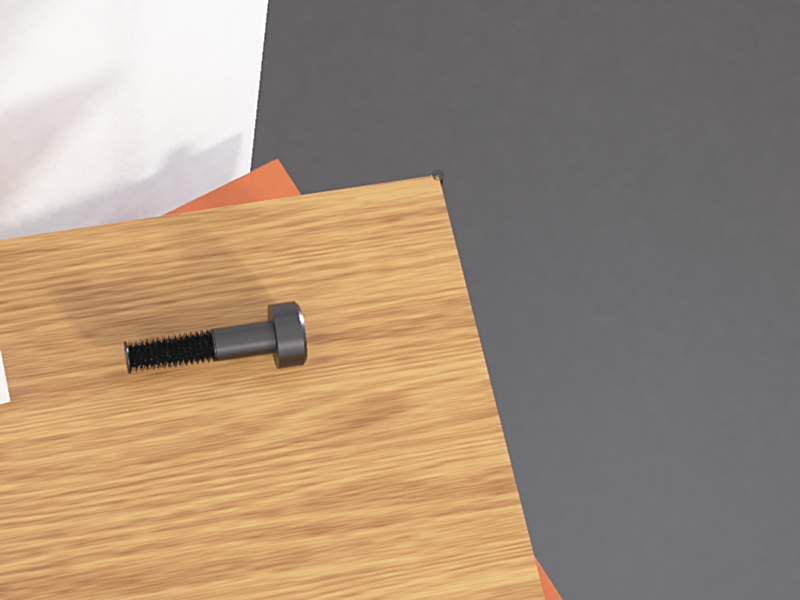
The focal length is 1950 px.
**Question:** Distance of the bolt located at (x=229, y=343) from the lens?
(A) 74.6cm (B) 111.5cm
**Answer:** (B) 111.5cm

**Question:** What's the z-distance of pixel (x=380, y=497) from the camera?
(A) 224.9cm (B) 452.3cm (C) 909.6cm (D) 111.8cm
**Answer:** (D) 111.8cm

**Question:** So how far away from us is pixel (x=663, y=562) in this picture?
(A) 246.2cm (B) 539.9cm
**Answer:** (A) 246.2cm

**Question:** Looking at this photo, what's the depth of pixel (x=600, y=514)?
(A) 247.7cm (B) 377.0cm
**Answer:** (A) 247.7cm

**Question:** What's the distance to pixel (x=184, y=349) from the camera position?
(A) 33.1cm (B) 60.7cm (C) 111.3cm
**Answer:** (C) 111.3cm

